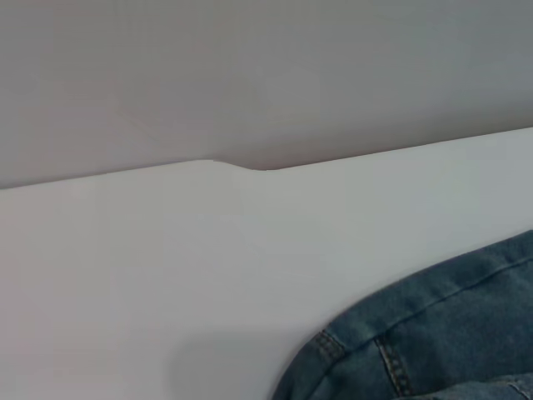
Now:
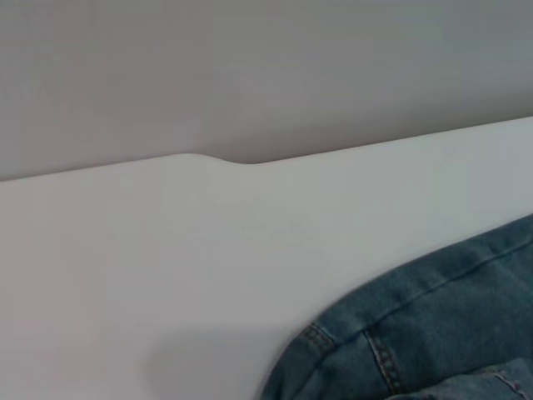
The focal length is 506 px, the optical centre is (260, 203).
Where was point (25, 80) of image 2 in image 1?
[47, 89]
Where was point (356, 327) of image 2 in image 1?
[367, 335]
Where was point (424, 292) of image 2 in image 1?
[437, 300]
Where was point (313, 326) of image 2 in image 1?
[324, 333]
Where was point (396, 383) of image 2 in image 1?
[405, 391]
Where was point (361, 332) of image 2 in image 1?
[372, 340]
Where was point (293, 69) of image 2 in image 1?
[308, 77]
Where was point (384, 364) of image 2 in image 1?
[394, 372]
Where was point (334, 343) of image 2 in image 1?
[344, 351]
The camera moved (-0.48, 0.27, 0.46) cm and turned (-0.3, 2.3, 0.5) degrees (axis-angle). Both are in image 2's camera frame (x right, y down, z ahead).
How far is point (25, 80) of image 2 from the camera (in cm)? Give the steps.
Same point in image 1: (47, 89)
Lens distortion: small
With the camera's turn undone = (47, 89) rotated by (0.3, -2.3, -0.5) degrees = (21, 86)
Disparity in y = 86 − 80 = 6 px, too small to triangulate
Depth by eye ≈ 32.0 cm
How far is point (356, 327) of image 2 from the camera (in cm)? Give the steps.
Same point in image 1: (367, 335)
Lens distortion: small
With the camera's turn undone = (367, 335) rotated by (0.3, -2.3, -0.5) degrees = (347, 330)
Disparity in x = 347 − 356 = -9 px, too small to triangulate
Depth by eye ≈ 30.2 cm
